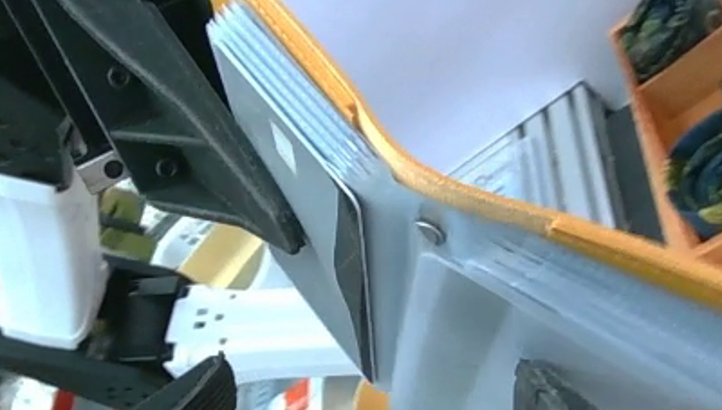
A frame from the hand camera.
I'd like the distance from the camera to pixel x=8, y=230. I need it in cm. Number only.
42.0

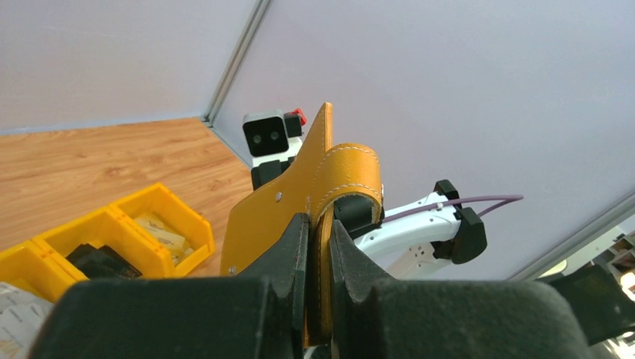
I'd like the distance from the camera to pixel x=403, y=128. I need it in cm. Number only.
86.6

